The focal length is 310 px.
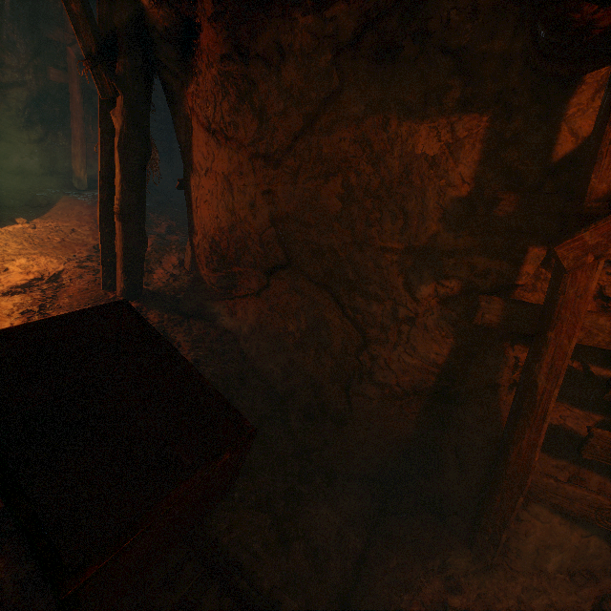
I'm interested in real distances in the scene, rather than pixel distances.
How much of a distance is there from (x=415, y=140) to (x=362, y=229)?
32.0 inches

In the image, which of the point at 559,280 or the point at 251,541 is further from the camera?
the point at 251,541

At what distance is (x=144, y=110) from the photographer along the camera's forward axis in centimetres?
348

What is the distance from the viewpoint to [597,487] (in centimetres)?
244

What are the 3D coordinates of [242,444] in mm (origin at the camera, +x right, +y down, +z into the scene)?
(-365, 810, 1782)

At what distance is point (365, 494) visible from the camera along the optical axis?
10.7 feet

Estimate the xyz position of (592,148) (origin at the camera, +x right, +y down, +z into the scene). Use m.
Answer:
(1.48, -0.81, 1.58)

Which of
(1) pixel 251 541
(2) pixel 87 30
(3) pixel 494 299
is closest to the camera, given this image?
(3) pixel 494 299

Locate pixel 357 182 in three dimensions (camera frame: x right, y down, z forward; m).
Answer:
(0.45, -1.07, 2.66)

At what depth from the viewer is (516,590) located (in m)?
2.42

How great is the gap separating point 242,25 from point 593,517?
15.6 ft

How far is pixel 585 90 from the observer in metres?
1.82

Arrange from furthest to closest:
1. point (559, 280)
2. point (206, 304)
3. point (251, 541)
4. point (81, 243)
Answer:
1. point (81, 243)
2. point (206, 304)
3. point (251, 541)
4. point (559, 280)

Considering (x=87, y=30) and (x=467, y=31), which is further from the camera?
(x=87, y=30)

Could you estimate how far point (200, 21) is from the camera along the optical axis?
2.88m

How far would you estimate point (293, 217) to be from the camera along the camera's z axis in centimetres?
314

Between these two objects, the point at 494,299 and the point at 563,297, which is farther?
the point at 494,299

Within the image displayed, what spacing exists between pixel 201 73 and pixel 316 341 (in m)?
2.98

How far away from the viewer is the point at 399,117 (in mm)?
2266

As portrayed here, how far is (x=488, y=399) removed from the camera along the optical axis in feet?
8.55

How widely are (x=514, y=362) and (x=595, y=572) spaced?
6.20 feet

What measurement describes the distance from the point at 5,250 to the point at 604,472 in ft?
25.1

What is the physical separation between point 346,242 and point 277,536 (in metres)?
2.75
